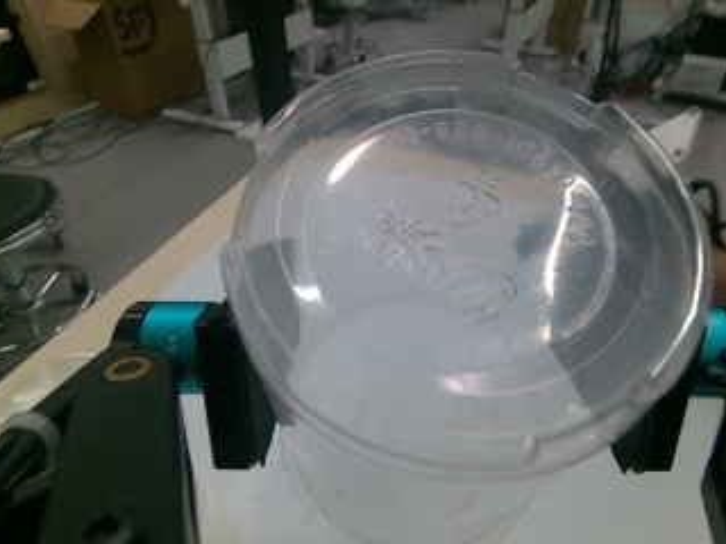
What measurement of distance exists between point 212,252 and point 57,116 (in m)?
2.434

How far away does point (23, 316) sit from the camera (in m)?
1.235

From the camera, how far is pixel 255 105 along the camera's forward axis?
2470 millimetres

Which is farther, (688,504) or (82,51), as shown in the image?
(82,51)

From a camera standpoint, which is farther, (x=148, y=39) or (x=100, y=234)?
(x=148, y=39)

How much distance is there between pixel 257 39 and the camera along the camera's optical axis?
4.390ft

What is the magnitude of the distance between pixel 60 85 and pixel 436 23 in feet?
8.755

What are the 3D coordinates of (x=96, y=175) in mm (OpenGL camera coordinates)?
(-1071, 388, -2013)

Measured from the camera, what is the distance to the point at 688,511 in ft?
1.043

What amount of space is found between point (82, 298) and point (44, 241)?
43.3cm

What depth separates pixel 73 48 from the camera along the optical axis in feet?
7.911

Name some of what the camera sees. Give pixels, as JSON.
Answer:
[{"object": "clear plastic cup", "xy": [468, 273]}]

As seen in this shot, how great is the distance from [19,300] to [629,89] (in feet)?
9.493

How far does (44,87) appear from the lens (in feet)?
7.758

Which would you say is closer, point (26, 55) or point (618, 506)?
point (618, 506)

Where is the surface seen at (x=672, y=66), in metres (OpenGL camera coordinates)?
(1.656, 1.099, -2.551)

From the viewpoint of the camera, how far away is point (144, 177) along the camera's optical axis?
1.987 meters

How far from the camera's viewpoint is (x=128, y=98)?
2.342 m
